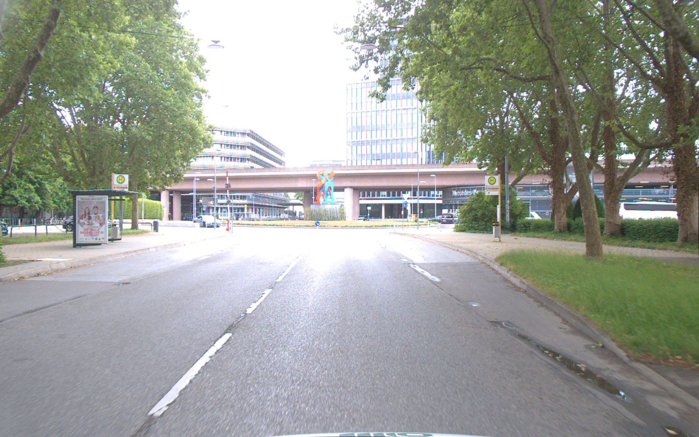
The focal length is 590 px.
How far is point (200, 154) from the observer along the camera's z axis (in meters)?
54.5

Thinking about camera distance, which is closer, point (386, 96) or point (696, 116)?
point (386, 96)

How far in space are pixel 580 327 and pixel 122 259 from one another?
735 inches

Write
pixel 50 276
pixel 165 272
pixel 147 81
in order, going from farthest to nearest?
pixel 147 81 → pixel 165 272 → pixel 50 276

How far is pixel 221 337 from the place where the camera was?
7451 mm

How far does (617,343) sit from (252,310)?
5421 mm

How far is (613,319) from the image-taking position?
7.80 m

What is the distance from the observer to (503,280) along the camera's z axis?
1473 centimetres

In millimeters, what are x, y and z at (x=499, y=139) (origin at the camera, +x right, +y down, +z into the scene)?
(10526, -5256, 42788)

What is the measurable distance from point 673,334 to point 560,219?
3313 centimetres

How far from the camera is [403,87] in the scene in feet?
80.8

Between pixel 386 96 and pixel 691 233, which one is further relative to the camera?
pixel 691 233

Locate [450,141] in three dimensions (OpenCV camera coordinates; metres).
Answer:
(8.78, -6.50, 54.37)

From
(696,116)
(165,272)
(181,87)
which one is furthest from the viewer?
(181,87)

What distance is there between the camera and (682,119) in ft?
79.1

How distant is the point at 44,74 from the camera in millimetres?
29758

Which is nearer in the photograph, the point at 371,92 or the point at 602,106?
the point at 371,92

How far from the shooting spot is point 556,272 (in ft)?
41.5

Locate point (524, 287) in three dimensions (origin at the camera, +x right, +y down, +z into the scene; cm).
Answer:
(374, 154, 1303)

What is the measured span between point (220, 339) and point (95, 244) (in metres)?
20.7

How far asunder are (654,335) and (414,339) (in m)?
2.80

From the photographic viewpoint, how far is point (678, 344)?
21.3 feet

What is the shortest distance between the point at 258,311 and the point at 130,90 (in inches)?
1479
